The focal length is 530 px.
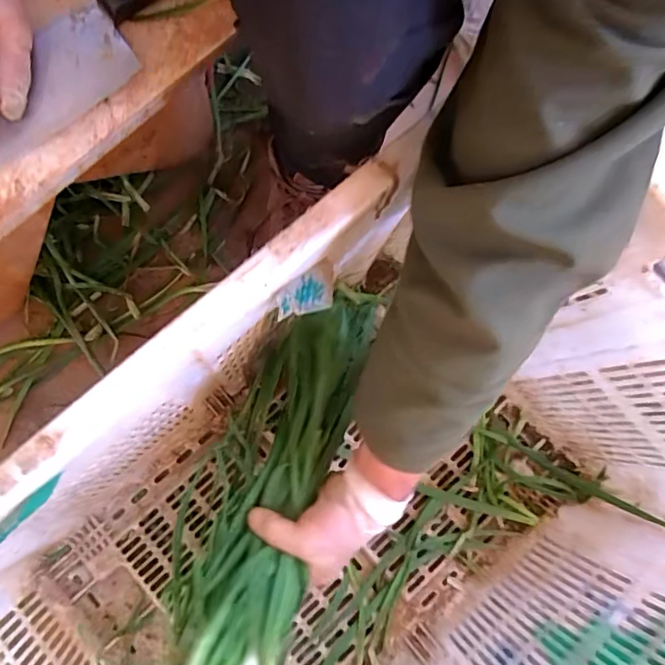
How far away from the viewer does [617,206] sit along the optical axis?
32.1 centimetres

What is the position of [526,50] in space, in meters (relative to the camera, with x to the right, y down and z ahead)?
(0.083, -0.124, 0.240)

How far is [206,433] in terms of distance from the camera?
2.163 ft

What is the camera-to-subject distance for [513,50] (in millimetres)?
244

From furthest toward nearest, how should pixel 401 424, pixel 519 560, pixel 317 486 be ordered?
1. pixel 519 560
2. pixel 317 486
3. pixel 401 424

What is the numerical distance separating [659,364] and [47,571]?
690mm

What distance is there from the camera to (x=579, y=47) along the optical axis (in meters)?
0.23

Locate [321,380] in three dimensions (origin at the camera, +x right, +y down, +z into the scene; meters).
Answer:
(-0.015, 0.048, 0.540)

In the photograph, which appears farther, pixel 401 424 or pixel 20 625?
pixel 20 625

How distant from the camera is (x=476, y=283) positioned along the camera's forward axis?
1.044ft

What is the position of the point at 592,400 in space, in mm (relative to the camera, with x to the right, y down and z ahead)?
(279, 73, 632)

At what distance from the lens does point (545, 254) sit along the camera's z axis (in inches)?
12.43

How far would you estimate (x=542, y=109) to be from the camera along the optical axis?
0.26 metres

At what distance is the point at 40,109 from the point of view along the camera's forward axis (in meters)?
0.35

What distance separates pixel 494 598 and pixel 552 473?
17.2cm

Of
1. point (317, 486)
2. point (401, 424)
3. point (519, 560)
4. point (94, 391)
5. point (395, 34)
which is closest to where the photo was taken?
point (395, 34)

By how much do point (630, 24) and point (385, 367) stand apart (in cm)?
26.7

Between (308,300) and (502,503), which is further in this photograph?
(502,503)

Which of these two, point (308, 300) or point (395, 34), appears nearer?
point (395, 34)

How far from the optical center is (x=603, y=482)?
0.71 metres

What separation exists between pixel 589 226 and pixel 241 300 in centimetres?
20.3

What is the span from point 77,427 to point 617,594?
1.810 feet

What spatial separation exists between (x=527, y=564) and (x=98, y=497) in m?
0.53
